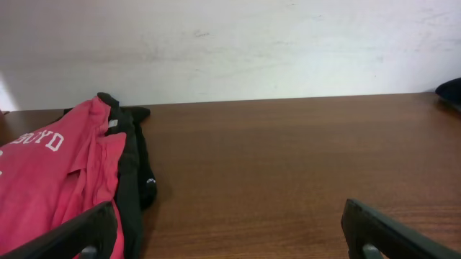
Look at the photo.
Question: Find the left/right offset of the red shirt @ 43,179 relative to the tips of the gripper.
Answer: Approximately 25.5 centimetres to the left.

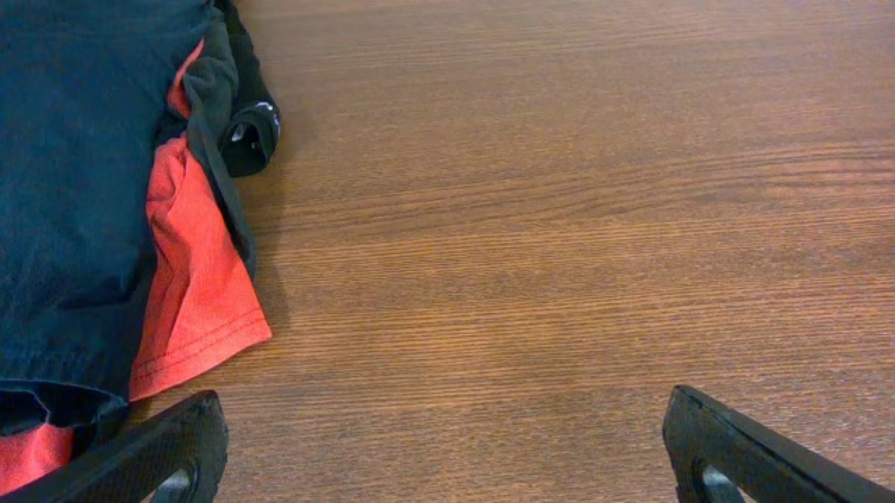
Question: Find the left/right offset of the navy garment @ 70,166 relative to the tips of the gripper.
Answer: Approximately 19.9 centimetres to the left.

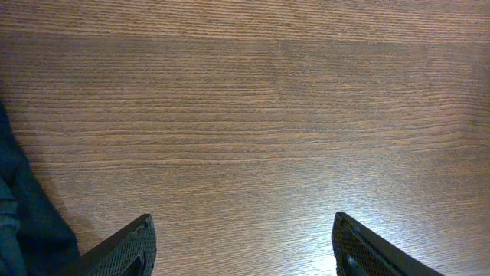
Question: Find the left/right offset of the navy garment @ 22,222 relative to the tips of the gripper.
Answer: Approximately 15.4 centimetres to the left.

